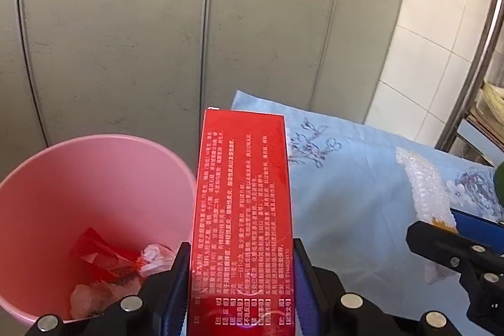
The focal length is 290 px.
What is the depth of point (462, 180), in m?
0.331
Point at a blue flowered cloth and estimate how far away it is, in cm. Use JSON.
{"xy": [352, 204], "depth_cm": 27.9}
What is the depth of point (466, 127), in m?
0.465
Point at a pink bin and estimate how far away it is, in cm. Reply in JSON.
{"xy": [125, 187], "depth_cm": 32.9}
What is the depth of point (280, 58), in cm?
74.2
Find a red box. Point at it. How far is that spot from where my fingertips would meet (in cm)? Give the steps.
Where the fingertips would meet: pixel (241, 251), depth ≈ 13.1 cm
Red box: pixel (240, 316), depth ≈ 9.5 cm
Forward = object depth - fingertip depth = 9.5 - 13.1 = -3.6 cm
Right of the fingertips ≈ -0.1 cm
Down from the fingertips ≈ 1.5 cm
Straight-line distance = √(forward² + right² + down²) = √((-3.6)² + (-0.1)² + 1.5²) = 3.9 cm
